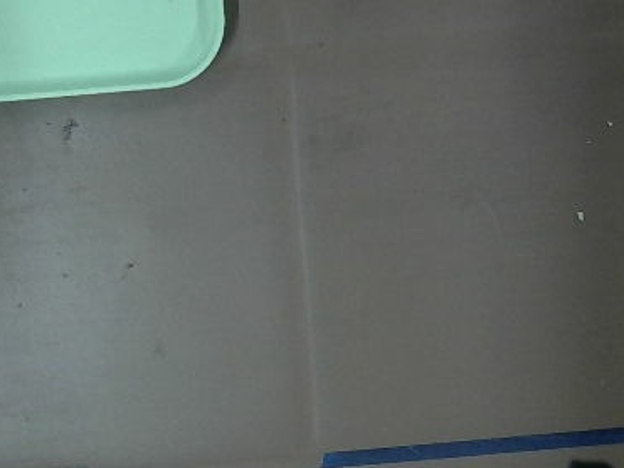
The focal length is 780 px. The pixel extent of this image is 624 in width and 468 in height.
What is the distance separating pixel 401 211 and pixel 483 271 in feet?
0.196

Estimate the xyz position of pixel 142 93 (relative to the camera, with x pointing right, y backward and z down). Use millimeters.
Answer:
(-92, -415, -76)

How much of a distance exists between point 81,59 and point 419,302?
0.757 feet

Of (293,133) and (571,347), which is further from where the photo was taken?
(571,347)

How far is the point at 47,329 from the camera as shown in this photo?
0.443 meters

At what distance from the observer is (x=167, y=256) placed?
1.436ft

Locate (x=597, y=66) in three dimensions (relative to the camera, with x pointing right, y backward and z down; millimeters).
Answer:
(154, -429, -91)

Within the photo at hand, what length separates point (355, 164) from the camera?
0.433m

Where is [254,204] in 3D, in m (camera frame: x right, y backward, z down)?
(-0.032, -0.434, -0.016)

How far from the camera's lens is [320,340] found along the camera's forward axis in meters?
0.456

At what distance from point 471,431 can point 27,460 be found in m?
0.264

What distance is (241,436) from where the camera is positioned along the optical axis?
46.6cm

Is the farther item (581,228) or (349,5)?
(581,228)

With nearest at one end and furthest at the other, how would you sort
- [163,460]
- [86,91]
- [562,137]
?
[86,91] → [562,137] → [163,460]

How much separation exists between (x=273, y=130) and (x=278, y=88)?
0.023 meters

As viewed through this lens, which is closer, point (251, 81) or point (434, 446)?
point (251, 81)

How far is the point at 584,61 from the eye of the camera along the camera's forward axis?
0.428 m

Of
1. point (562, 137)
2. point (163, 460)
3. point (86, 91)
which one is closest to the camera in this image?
point (86, 91)

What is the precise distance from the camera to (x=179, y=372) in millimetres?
454

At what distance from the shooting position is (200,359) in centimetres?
45.3

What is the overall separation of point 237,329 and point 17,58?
0.192 m

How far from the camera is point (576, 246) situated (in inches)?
17.82
